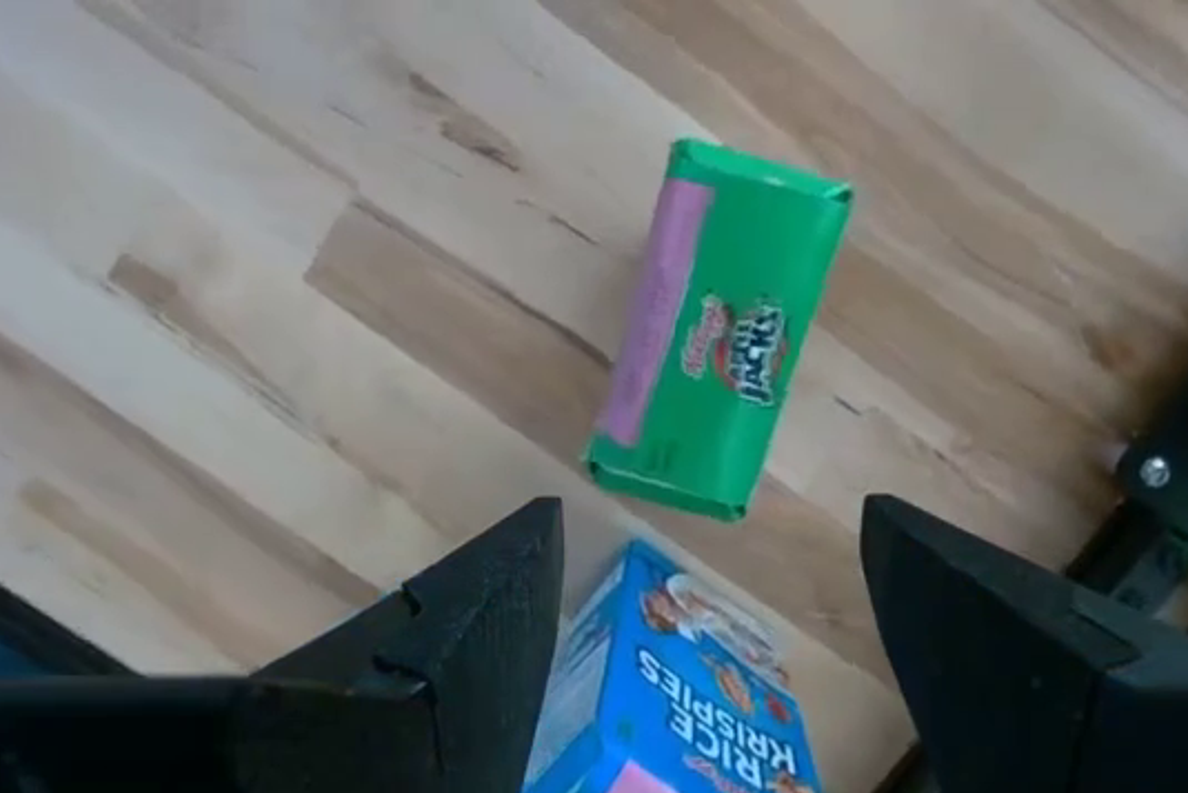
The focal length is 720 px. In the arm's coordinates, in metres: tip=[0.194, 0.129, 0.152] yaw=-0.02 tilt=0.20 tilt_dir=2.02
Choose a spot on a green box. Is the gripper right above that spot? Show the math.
Green box: at (720, 334)
Where the gripper would land: (721, 456)
Offset right in the picture ≈ -0.001 m
Offset up in the picture ≈ 0.025 m
Picture right, in the arm's axes = (cos(yaw), sin(yaw)) = (cos(-0.02), sin(-0.02)) = (1.000, -0.020)
Picture up, in the arm's axes = (-sin(yaw), cos(yaw)) = (0.020, 1.000)
Move = offset right × picture right + offset up × picture up = -0.001 × (1.000, -0.020) + 0.025 × (0.020, 1.000) = (-0.001, 0.025) m
Goal = tip + move = (0.194, 0.129) + (-0.001, 0.025) = (0.193, 0.154) m
Length of the move = √((-0.001)² + 0.025²) = 0.025 m
Lined up (within 0.02 m)? 0.025 ≥ 0.02, so no
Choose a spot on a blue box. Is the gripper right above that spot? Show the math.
Blue box: at (673, 700)
Where the gripper would land: (721, 456)
Offset right in the picture ≈ -0.011 m
Offset up in the picture ≈ -0.079 m
Picture right, in the arm's axes = (cos(yaw), sin(yaw)) = (cos(-0.02), sin(-0.02)) = (1.000, -0.020)
Picture up, in the arm's axes = (-sin(yaw), cos(yaw)) = (0.020, 1.000)
Move = offset right × picture right + offset up × picture up = -0.011 × (1.000, -0.020) + (-0.079) × (0.020, 1.000) = (-0.013, -0.079) m
Goal = tip + move = (0.194, 0.129) + (-0.013, -0.079) = (0.181, 0.050) m
Length of the move = √((-0.013)² + (-0.079)²) = 0.080 m
Lined up (within 0.02 m)? 0.080 ≥ 0.02, so no
